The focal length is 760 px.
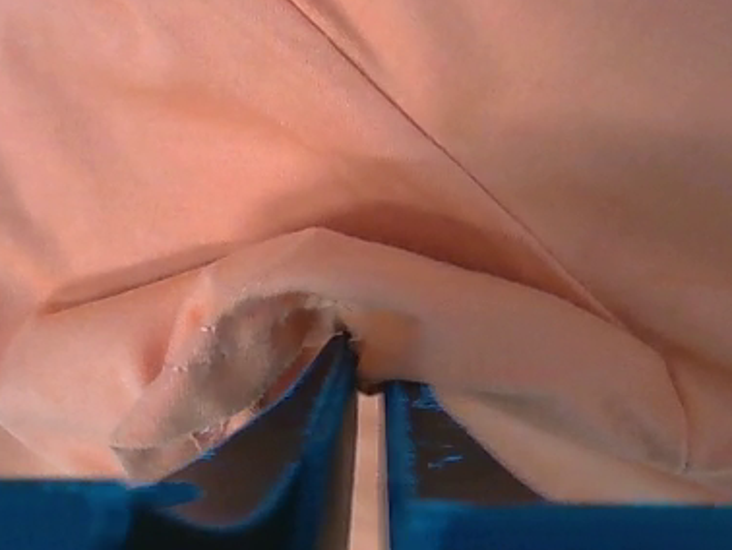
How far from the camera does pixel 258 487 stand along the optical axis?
7.9 cm

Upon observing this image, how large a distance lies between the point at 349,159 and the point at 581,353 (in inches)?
2.10

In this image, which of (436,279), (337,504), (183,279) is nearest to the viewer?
(337,504)

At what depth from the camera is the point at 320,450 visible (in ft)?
0.299

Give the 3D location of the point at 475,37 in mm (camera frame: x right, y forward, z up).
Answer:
(18, 124, 39)

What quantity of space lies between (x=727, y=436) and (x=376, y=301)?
6.9cm

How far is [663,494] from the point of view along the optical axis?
0.147 m

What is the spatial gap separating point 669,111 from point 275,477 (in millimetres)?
86

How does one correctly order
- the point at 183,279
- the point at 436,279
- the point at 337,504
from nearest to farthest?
the point at 337,504 < the point at 436,279 < the point at 183,279

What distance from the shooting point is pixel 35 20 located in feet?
0.457

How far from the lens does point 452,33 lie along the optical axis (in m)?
0.124

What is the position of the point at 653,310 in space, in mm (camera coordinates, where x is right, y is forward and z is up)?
(52, 134, -6)

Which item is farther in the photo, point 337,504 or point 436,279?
point 436,279

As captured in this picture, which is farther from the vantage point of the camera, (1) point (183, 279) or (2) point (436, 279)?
(1) point (183, 279)

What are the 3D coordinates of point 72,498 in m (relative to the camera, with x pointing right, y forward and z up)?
(-0.013, 0.034, -0.010)

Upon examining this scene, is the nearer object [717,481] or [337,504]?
[337,504]

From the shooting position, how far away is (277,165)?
141 millimetres

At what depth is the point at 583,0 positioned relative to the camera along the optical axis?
0.119 metres

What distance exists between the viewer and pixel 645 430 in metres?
0.134

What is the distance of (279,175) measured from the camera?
14.2 cm

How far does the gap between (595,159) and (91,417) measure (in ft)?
0.373

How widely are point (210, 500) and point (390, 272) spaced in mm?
65

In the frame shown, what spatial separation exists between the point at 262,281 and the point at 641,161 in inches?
2.69
